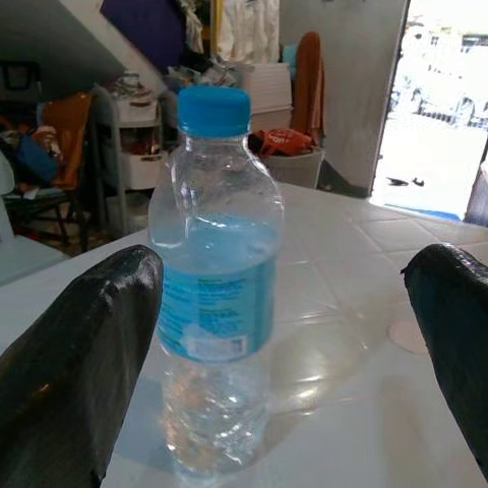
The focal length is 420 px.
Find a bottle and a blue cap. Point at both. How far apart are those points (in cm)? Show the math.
Bottle: at (217, 205), depth ≈ 17.1 cm
Blue cap: at (215, 112), depth ≈ 16.8 cm
Offset in the image plane ≈ 3.8 cm
Depth offset = 17.1 − 16.8 = 0.3 cm
Straight-line distance = √(offset in the image plane² + depth offset²) = √(3.8² + 0.3²) = 3.8 cm
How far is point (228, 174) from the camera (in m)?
0.175
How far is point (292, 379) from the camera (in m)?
0.319
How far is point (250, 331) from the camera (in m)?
0.196
